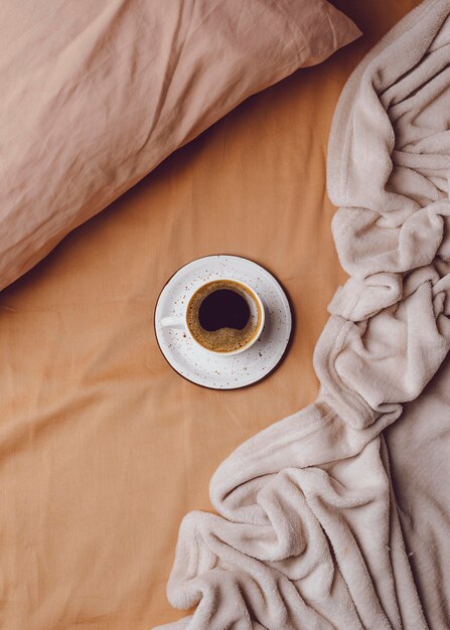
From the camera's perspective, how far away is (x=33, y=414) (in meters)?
0.83

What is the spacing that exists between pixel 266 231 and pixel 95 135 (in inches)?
10.8

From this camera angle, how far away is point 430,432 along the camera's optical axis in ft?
2.85

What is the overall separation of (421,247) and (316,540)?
415mm

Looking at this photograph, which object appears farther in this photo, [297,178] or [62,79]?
[297,178]

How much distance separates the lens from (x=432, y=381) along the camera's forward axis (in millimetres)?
886

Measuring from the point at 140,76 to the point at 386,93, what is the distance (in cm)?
36

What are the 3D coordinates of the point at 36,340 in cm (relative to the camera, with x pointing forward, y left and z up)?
(85, 25, -3)

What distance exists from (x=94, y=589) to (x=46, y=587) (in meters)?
0.06

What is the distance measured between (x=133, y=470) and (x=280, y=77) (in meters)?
0.55

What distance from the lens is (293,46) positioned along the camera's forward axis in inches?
31.5

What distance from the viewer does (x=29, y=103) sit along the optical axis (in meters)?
0.71

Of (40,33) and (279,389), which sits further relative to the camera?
(279,389)

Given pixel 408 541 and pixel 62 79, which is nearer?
pixel 62 79

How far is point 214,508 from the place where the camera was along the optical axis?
2.73 feet

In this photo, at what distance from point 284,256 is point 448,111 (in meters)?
0.32

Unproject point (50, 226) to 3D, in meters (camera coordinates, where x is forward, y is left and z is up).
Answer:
(0.77, 0.21, 0.11)

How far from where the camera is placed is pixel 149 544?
815mm

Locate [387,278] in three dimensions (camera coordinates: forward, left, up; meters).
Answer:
(0.85, -0.22, 0.05)

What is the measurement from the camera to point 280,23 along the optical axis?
2.58 ft

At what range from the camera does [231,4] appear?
76 centimetres
